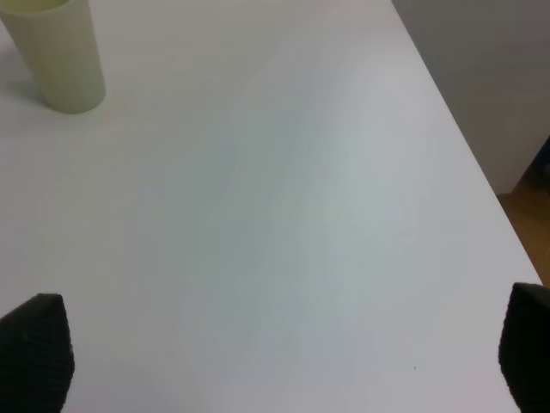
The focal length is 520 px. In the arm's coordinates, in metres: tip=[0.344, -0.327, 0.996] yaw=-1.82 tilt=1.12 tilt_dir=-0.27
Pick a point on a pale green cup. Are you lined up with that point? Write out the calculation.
Pale green cup: at (50, 30)
Where the gripper would land if lowered vertically: below the picture
Offset right in the picture ≈ -0.162 m
Offset up in the picture ≈ 0.317 m
Picture right, in the arm's axes = (cos(yaw), sin(yaw)) = (cos(-1.82), sin(-1.82)) = (-0.247, -0.969)
Picture up, in the arm's axes = (-sin(yaw), cos(yaw)) = (0.969, -0.247)
Move = offset right * picture right + offset up * picture up = -0.162 * (-0.247, -0.969) + 0.317 * (0.969, -0.247) = (0.347, 0.079) m
Goal = tip + move = (0.344, -0.327) + (0.347, 0.079) = (0.691, -0.248) m
Distance to move = sqrt(0.347^2 + 0.079^2) = 0.356 m
Lined up (within 0.02 m)? 0.356 >= 0.02, so no
